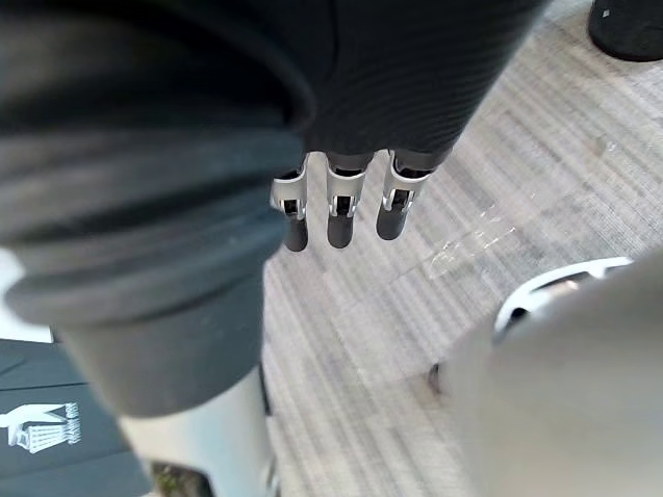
Prompt: Is it the case that the surface at [629, 400] is closer to the camera than the surface at [567, 220]?
A: No B: Yes
Response: B

Prompt: How far into the scene is the surface at [309, 356], counting from the camera?
A: 154mm B: 306mm C: 608mm
Response: C

Prompt: Is the surface at [361, 428] less than 230mm away from where the picture was taken?
A: No B: Yes
Response: A

Prompt: Find the real distance, not the image one, between the surface at [361, 428] and the surface at [35, 403].
A: 2561mm B: 891mm C: 525mm D: 1510mm
Response: C

Prompt: What depth would a depth sensor at the camera report for the surface at [425, 340]?
A: 537mm B: 2483mm C: 1155mm
Response: A

Prompt: Checking: how far is the surface at [587, 169] from my camera right now?
A: 508mm B: 880mm
Response: A

Prompt: what is distance of the surface at [35, 403] to the camera
A: 461mm B: 807mm C: 264mm D: 151mm
Response: A

